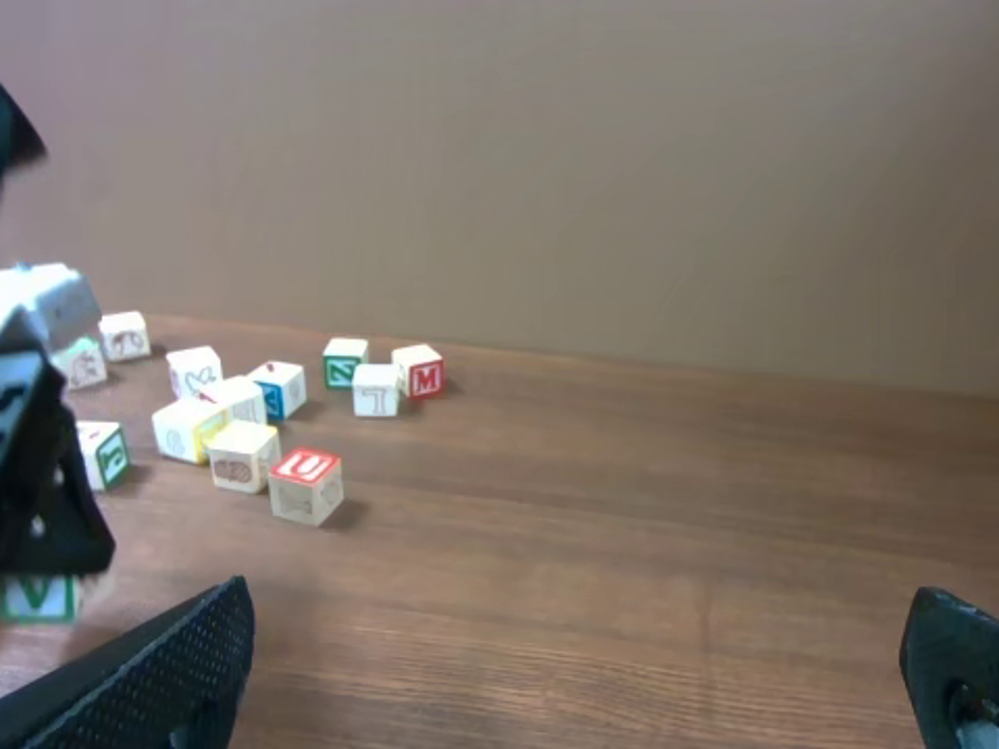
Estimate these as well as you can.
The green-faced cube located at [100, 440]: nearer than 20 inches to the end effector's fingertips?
yes
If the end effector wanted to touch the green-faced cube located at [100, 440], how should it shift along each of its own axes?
11.1 inches to the left, 5.0 inches down, 10.5 inches forward
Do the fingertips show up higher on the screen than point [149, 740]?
yes
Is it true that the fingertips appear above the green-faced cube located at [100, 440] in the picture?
no
